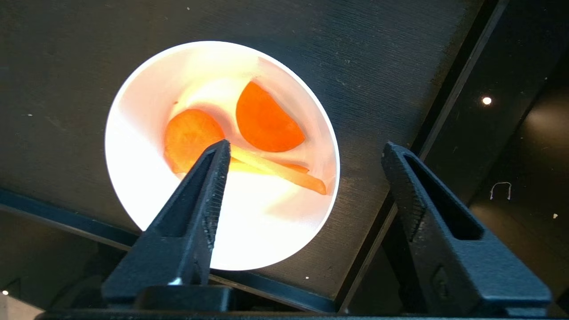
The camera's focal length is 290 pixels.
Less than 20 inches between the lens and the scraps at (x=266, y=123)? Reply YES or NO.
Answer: YES
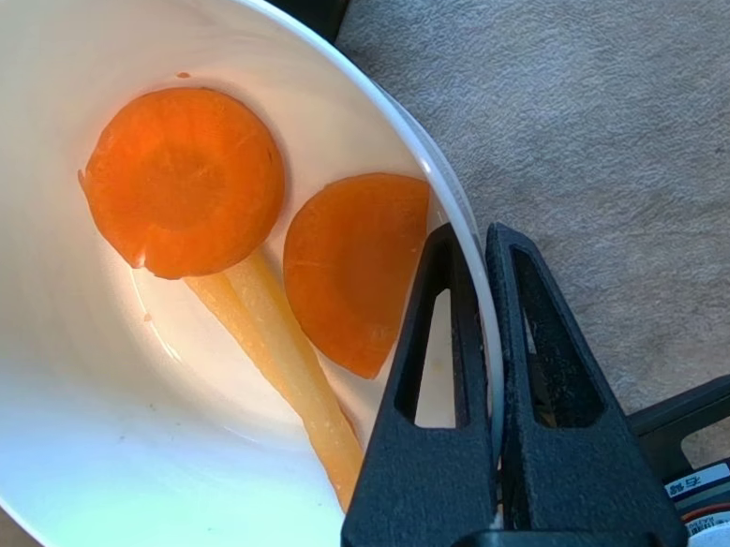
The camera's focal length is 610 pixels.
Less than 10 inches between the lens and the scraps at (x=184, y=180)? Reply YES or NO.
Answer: YES
